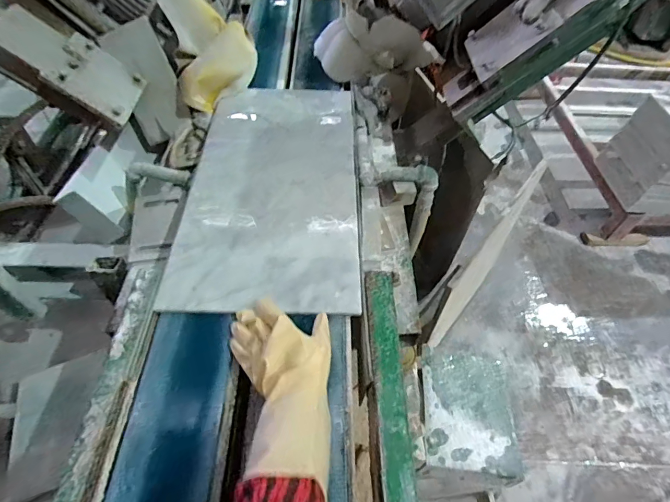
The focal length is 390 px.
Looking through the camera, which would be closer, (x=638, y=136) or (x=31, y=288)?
(x=31, y=288)

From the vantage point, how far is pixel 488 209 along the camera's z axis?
164.4 cm

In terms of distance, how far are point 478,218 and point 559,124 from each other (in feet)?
2.146

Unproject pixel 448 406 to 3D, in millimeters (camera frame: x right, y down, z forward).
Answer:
(248, 339, 854)

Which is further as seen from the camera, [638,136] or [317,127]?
[638,136]

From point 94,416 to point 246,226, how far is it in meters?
0.346

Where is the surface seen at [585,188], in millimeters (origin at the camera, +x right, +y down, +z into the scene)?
(1054, -262, 1646)

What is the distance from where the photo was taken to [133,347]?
54.9 centimetres

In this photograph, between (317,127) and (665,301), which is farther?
(665,301)

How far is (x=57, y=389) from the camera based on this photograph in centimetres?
86.0

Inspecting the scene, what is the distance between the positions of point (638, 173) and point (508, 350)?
0.787 meters

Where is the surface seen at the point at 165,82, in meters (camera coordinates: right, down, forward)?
(-0.370, -0.369, 0.870)

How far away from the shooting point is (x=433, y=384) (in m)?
0.872

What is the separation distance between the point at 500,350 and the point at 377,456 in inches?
37.87

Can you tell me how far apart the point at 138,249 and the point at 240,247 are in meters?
0.192

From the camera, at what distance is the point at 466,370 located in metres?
0.916

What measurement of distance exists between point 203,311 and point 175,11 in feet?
2.129

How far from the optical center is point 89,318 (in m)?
0.963

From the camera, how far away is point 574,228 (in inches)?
64.97

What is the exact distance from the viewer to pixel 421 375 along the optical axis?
2.873 ft

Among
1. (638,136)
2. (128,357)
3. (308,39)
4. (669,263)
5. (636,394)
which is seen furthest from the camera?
(669,263)

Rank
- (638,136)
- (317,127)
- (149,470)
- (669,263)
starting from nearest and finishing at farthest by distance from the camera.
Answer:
(149,470) → (317,127) → (638,136) → (669,263)

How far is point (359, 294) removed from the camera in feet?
1.973
